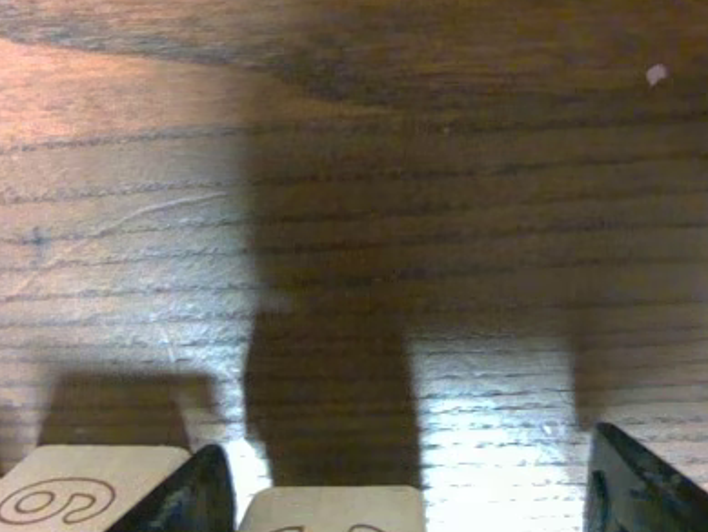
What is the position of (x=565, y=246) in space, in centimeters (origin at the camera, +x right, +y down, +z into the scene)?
(3.4, -0.3, 9.3)

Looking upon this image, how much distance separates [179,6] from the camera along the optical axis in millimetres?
90

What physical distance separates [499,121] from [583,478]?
5.5 centimetres

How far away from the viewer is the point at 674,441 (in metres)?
0.099

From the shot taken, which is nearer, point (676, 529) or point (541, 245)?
point (676, 529)

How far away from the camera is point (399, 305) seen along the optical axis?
0.098 m

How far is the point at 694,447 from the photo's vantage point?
0.099m

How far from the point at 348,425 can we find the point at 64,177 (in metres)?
0.063

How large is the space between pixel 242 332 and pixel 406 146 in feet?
0.137

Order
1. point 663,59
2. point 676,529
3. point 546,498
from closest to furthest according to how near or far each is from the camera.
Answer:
point 676,529 < point 663,59 < point 546,498

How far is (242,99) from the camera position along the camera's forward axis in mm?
92

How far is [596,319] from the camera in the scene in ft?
0.312

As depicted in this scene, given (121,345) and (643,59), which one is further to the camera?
(121,345)

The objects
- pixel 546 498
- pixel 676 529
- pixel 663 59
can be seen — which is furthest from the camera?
pixel 546 498

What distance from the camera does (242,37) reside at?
90 millimetres

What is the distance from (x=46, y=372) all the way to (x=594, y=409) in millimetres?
97

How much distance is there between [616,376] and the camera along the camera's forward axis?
9.7cm

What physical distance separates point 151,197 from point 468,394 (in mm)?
62

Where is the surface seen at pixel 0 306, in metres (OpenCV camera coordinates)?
(-0.061, 0.007, 0.106)

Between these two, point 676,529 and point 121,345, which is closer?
point 676,529

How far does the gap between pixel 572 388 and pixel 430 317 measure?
28mm

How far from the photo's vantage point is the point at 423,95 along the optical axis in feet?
0.293

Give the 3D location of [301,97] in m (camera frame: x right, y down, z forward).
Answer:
(-0.008, -0.026, 0.091)
